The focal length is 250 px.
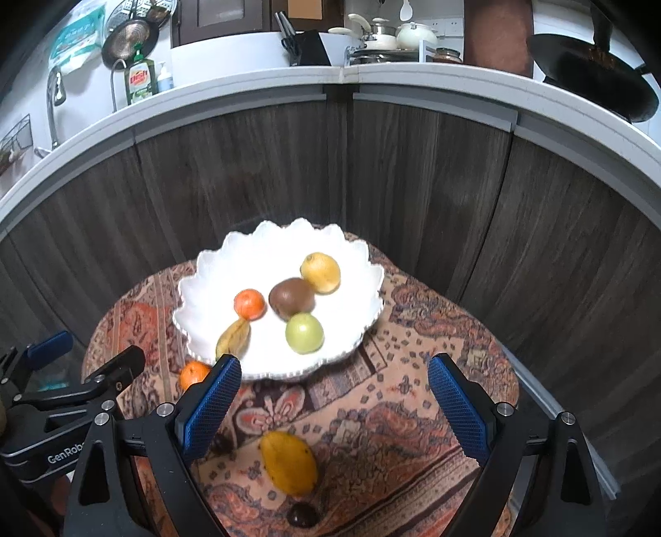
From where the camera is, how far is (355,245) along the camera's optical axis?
38.2 cm

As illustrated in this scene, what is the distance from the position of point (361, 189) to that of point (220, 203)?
317 millimetres

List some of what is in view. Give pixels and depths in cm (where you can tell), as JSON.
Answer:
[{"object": "yellow-orange mango-shaped fruit", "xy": [288, 463], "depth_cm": 19.2}, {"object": "small dark round fruit", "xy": [302, 514]}]

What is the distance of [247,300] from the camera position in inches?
13.19

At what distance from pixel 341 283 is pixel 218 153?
1.143 feet

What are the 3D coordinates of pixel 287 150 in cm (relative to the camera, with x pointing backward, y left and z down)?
(-48.6, 10.0, -28.4)

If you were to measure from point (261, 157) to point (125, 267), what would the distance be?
1.271 ft

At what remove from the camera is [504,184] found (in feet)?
0.86

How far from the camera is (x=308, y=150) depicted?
51.0 cm

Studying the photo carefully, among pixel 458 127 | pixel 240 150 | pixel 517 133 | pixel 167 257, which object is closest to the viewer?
pixel 517 133

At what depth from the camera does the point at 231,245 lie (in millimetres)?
399

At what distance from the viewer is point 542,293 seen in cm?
26.5

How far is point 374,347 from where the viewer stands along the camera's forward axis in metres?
0.32

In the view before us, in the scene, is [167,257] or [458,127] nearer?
[458,127]

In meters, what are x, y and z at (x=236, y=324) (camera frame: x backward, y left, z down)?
(-0.307, 0.124, 0.051)

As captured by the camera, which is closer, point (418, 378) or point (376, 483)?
point (376, 483)

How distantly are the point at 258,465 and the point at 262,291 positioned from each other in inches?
10.10

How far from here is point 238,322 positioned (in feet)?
1.03
